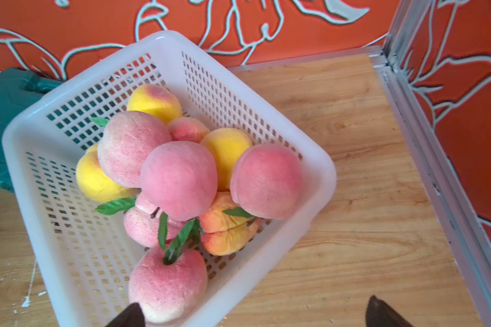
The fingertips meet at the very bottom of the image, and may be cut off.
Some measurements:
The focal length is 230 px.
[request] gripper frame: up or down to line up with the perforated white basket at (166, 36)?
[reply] up
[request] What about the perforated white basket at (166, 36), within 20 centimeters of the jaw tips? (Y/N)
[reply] N
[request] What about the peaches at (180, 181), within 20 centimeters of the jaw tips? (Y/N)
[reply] Y
